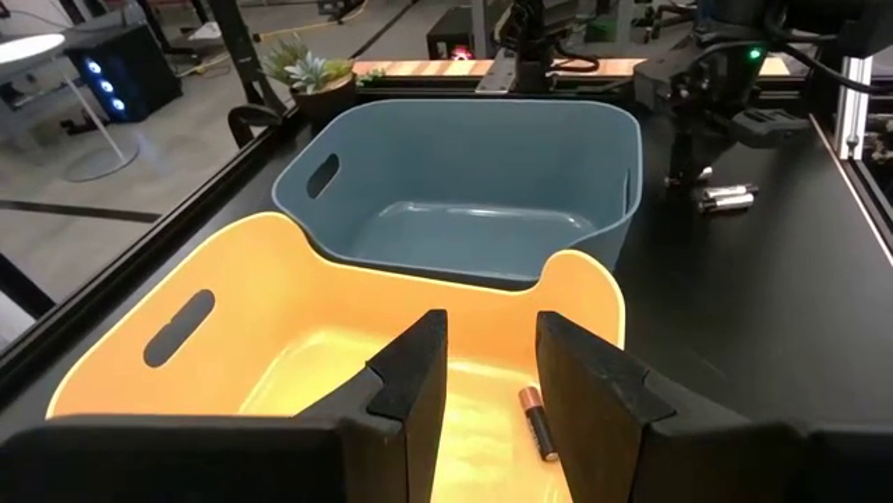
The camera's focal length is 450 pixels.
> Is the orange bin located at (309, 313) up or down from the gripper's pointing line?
down
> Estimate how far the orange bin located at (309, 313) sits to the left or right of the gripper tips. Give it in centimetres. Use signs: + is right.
-13.4
